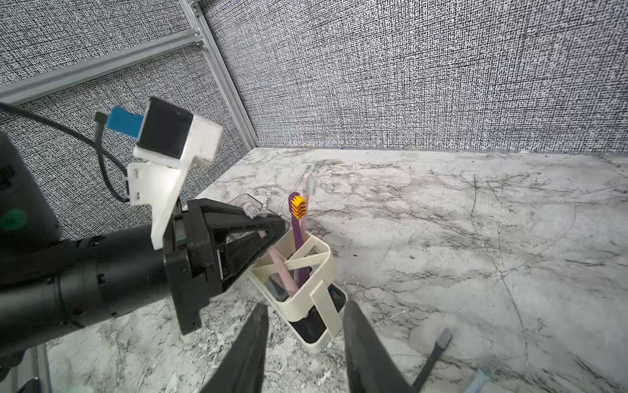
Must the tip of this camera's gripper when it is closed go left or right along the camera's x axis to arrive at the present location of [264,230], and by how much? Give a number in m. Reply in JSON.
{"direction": "left", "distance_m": 0.039}

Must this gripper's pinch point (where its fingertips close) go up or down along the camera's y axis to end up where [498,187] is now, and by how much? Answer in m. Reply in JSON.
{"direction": "up", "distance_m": 0.057}

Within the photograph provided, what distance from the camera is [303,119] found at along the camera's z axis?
705 millimetres

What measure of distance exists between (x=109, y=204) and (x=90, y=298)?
616 mm

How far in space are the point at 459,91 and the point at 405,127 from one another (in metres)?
0.123

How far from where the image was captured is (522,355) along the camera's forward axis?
8.79 inches

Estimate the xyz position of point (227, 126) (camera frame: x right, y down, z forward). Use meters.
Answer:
(-0.296, -0.228, 0.831)

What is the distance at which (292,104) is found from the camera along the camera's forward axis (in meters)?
0.699

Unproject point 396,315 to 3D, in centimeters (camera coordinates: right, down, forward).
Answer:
(11.9, 15.2, 28.8)

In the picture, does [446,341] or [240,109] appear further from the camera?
[240,109]

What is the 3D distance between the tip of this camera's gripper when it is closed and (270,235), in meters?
0.119

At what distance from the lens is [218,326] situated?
35.9cm

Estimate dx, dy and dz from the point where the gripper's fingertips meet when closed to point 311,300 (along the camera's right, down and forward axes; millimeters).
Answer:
(5, 56, 134)

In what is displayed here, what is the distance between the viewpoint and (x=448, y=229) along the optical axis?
0.360 m

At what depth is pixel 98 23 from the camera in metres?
0.543

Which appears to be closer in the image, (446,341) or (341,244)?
(446,341)

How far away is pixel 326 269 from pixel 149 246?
0.520ft

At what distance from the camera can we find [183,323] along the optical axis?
0.486 ft

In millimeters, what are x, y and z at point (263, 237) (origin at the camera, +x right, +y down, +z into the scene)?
(-39, 39, 200)

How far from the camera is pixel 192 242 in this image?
150 mm

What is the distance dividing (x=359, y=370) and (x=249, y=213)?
0.512ft

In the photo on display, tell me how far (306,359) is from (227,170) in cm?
71.4

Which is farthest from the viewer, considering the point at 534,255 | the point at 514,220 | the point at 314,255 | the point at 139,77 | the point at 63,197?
the point at 139,77

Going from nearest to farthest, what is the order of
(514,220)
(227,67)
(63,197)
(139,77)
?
(514,220), (63,197), (139,77), (227,67)

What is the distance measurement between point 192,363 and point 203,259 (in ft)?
0.916

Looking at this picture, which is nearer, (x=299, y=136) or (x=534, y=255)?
(x=534, y=255)

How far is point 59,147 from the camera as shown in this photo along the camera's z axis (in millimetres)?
521
